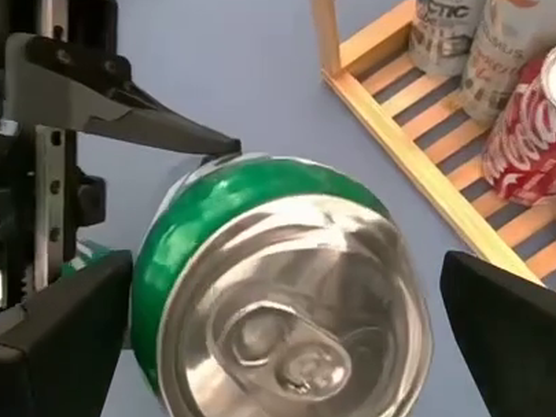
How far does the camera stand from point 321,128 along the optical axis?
391 mm

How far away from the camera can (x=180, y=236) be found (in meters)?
0.094

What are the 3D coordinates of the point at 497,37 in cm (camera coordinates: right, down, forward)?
(13.3, -10.4, 27.4)

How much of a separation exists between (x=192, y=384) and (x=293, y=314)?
25 mm

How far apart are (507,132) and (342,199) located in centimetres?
22.6

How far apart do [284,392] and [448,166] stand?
298 millimetres

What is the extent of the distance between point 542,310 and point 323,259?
0.039 meters

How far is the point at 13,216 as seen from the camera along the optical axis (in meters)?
0.160

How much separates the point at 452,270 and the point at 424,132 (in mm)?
283

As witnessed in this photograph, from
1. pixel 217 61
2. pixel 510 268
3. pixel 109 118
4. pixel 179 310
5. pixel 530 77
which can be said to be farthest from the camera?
pixel 217 61

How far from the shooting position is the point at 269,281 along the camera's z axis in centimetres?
9.2

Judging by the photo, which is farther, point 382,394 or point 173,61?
point 173,61

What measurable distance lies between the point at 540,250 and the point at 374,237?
279 mm

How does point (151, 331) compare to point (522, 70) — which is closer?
point (151, 331)

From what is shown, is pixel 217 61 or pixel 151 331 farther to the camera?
pixel 217 61

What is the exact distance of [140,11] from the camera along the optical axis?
468 mm

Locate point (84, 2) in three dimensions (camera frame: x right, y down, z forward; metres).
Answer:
(-0.076, -0.081, 0.167)

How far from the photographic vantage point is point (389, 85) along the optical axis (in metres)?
0.383

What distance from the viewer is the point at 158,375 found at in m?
0.091

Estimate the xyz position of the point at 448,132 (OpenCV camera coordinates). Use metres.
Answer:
(0.135, -0.061, 0.362)

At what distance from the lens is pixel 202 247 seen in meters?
0.091

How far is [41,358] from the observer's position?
0.206ft

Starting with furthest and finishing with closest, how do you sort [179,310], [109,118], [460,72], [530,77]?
1. [460,72]
2. [530,77]
3. [109,118]
4. [179,310]
